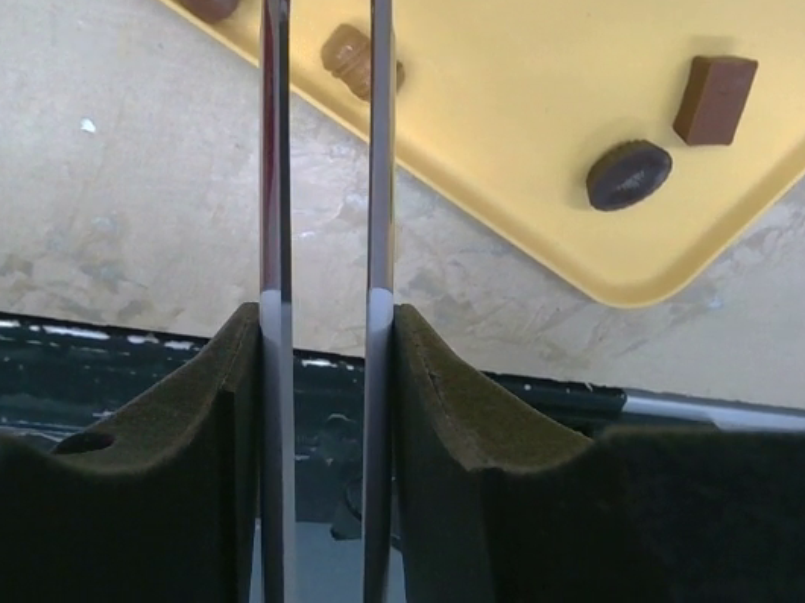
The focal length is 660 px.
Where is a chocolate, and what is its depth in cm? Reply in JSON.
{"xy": [719, 85], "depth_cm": 26.5}
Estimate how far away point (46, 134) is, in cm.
26.5
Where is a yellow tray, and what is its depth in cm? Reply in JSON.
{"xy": [562, 9], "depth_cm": 26.0}
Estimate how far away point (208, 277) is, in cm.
30.4
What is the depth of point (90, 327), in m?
0.31
